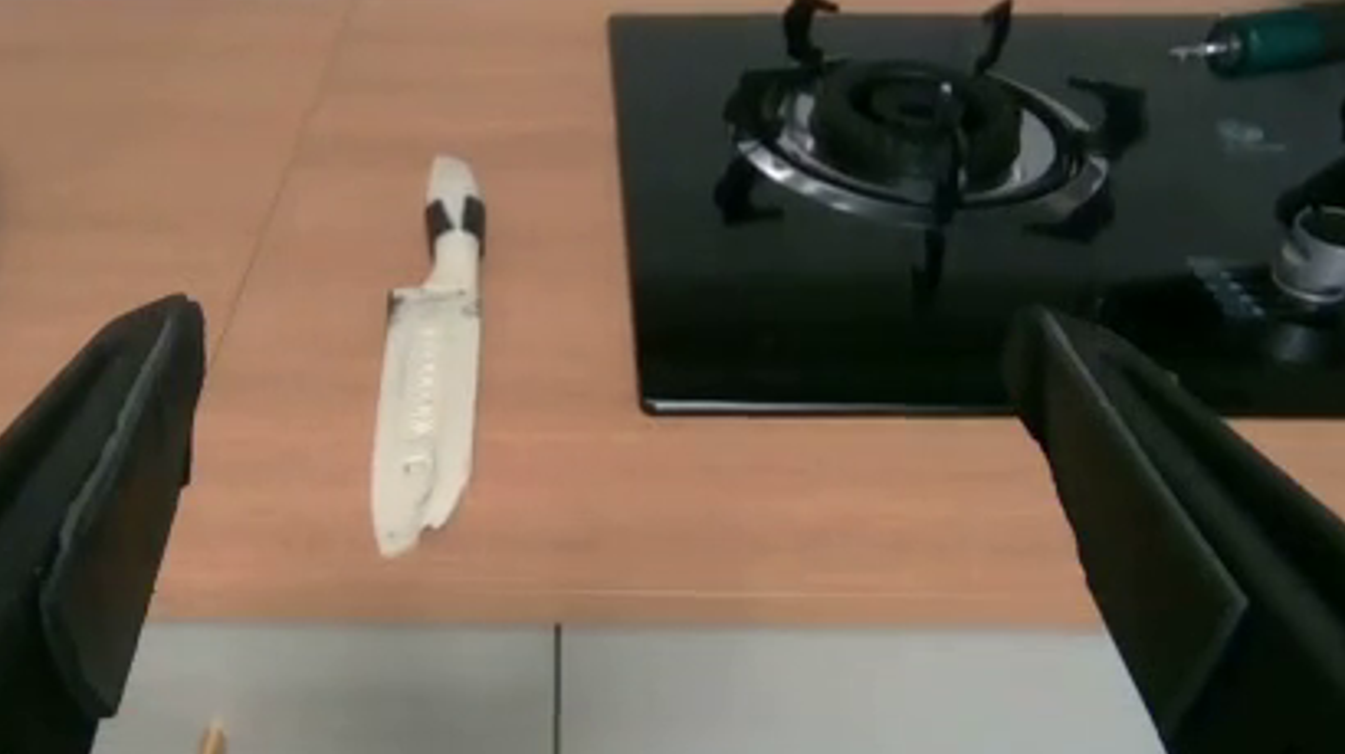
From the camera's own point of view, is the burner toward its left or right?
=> Right
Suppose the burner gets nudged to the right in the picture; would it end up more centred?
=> No
